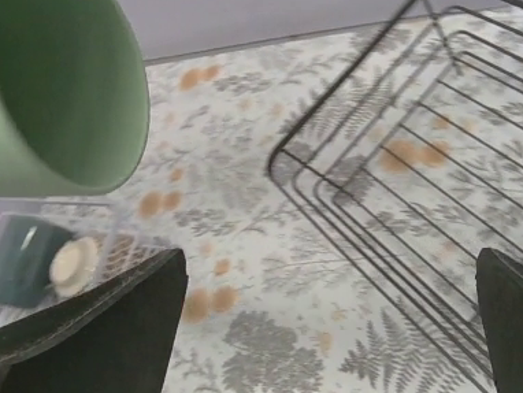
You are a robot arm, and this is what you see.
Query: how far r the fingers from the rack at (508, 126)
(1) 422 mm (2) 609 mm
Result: (1)
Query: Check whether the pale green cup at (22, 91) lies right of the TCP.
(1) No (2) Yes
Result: (1)
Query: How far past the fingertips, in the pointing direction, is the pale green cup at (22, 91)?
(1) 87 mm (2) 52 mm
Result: (1)
